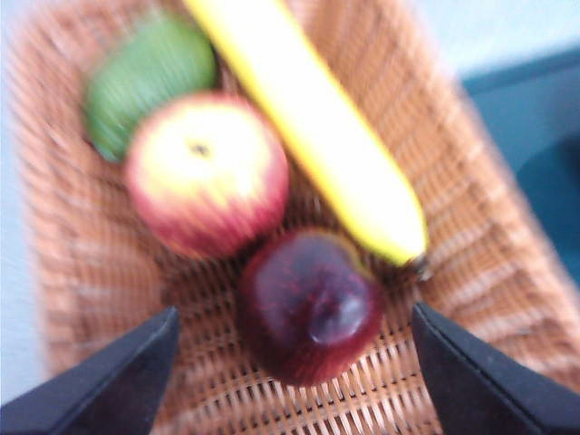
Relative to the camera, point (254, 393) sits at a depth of 20 cm.
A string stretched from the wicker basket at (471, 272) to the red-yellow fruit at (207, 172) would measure 12 cm.
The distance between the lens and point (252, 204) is 17 cm.
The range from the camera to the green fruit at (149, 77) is 20 cm.
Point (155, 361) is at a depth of 11 cm.
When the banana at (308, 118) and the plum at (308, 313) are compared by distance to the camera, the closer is the plum.
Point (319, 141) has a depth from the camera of 20 cm.
